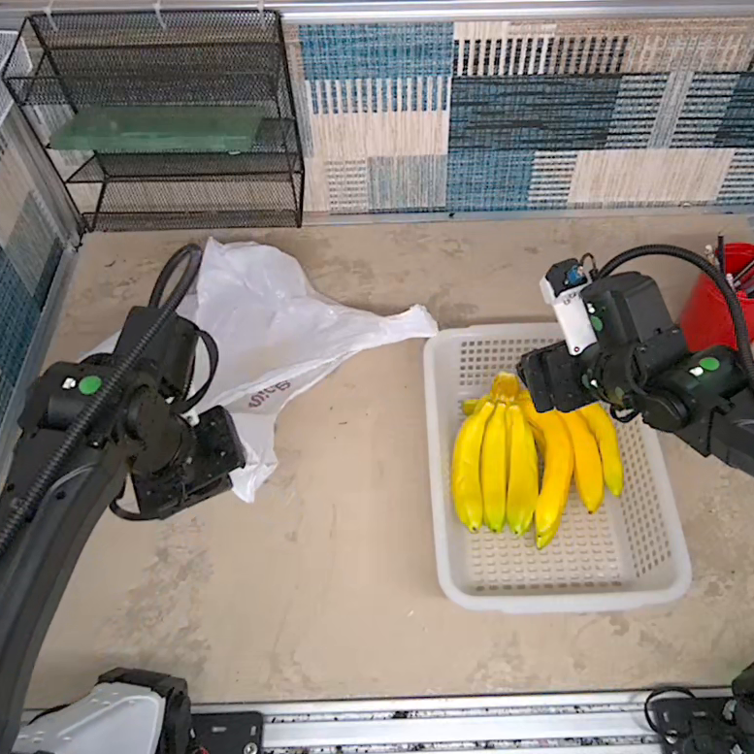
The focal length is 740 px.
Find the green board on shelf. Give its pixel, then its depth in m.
(91, 130), 1.006 m
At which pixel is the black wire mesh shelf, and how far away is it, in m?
(184, 118), 1.060 m
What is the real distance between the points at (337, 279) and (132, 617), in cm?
54.4
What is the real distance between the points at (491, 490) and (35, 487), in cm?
52.7
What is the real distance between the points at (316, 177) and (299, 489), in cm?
51.4
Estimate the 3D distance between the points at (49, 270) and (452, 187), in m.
0.681
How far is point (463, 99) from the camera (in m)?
1.110
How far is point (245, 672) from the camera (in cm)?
80.3
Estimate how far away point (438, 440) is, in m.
0.858
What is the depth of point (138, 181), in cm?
119.9
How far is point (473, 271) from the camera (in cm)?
117.3
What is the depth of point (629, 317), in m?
0.632
